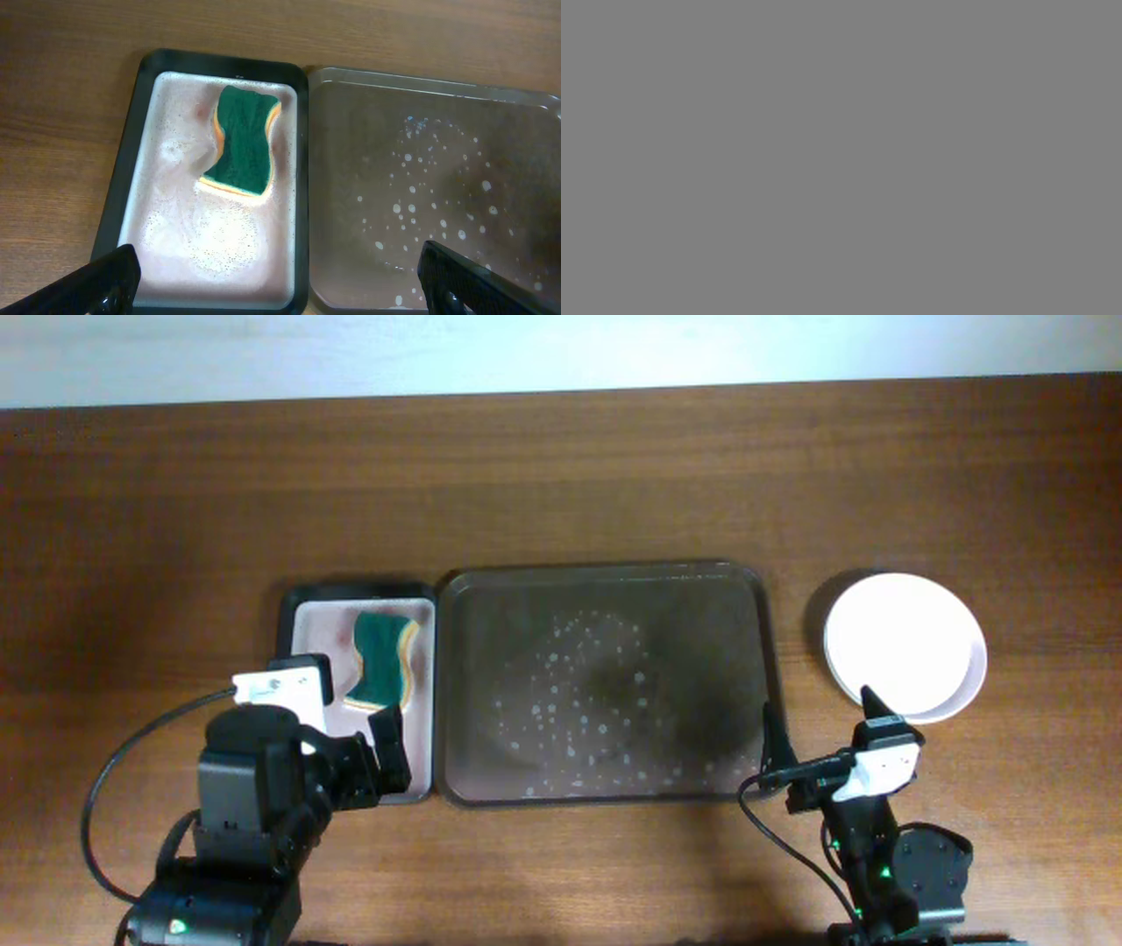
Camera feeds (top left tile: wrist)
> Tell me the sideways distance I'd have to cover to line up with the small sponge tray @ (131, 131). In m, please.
left: 0.163 m
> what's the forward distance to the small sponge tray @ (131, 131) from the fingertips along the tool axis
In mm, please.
218 mm
